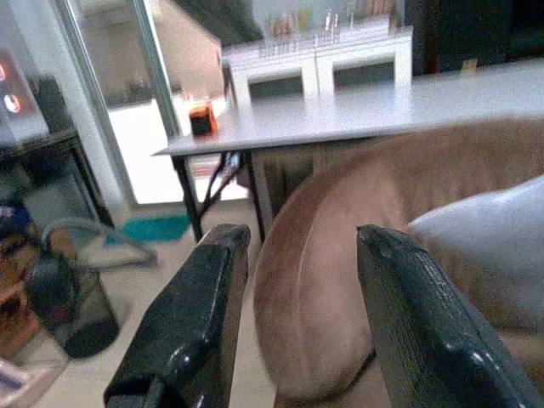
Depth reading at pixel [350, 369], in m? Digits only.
0.565
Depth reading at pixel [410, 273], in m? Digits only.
0.069
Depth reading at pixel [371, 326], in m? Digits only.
0.094
